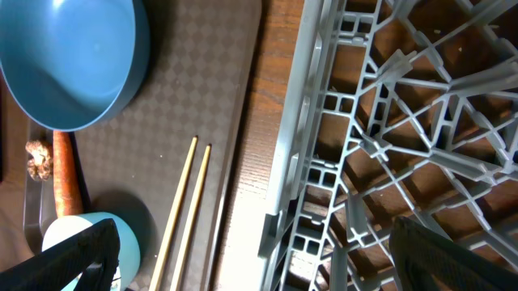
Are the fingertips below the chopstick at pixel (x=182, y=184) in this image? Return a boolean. True.
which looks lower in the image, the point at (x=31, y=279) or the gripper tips In the image, the point at (x=31, y=279) appears lower than the gripper tips.
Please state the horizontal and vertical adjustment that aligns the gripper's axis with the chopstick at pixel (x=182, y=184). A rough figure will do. The alignment correction needed for the chopstick at pixel (x=182, y=184) in the end effector's frame is 0.09m left and 0.09m down.
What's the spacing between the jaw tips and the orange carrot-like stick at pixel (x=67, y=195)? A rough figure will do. About 0.34m from the orange carrot-like stick at pixel (x=67, y=195).
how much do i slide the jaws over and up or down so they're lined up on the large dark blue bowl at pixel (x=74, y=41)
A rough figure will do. 0.23m left and 0.05m up, roughly.
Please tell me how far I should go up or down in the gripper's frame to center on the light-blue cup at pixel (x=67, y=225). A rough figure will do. The up/down move of the end effector in its own frame that lines it up with the light-blue cup at pixel (x=67, y=225) is 0.13m down.
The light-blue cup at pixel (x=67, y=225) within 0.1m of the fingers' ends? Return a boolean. false
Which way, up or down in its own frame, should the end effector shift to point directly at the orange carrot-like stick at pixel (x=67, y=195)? To aim directly at the orange carrot-like stick at pixel (x=67, y=195), the end effector must shift, in its own frame, down.
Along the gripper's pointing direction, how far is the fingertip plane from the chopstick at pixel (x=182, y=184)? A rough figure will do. Close to 0.18m.
